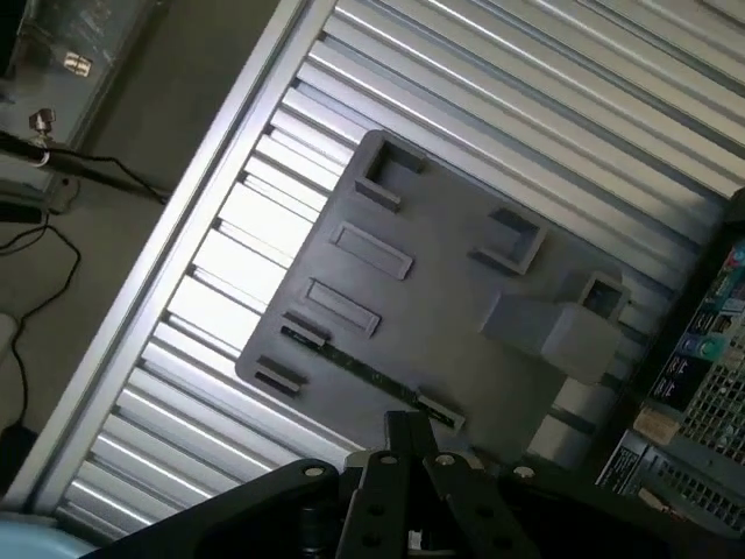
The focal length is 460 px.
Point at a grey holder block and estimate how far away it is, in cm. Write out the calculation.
Location: (565, 334)
Edge pixels: (540, 357), (566, 302)
Size in pixels = √((566 - 540)² + (357 - 302)²) = 61 px
Real size ≈ 2.7 cm
Depth = focal length × real size / size in pixels = 460 × 2.7 / 61 = 20.4 cm
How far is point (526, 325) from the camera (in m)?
0.238
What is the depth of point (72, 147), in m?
1.080
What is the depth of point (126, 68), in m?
1.182
